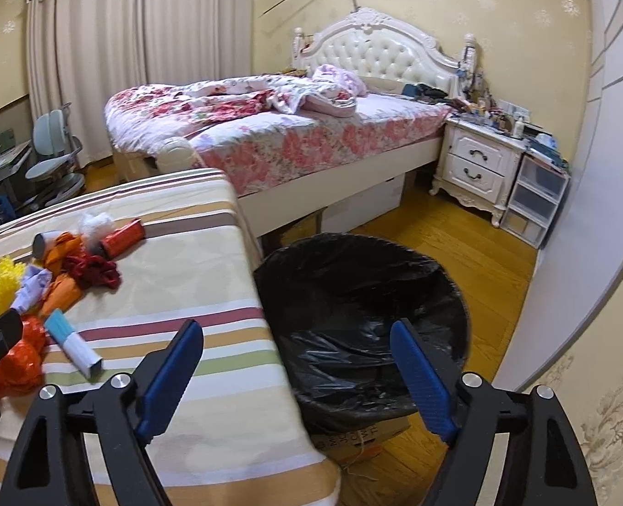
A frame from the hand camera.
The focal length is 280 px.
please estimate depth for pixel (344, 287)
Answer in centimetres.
Depth: 44 centimetres.
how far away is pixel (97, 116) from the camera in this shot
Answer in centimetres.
I'd estimate 188 centimetres.
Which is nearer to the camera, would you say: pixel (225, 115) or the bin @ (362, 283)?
Should be the bin @ (362, 283).
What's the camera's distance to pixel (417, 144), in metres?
1.39 metres.
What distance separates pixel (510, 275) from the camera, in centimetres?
Maybe 119 centimetres.
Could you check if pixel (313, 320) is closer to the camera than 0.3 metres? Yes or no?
no
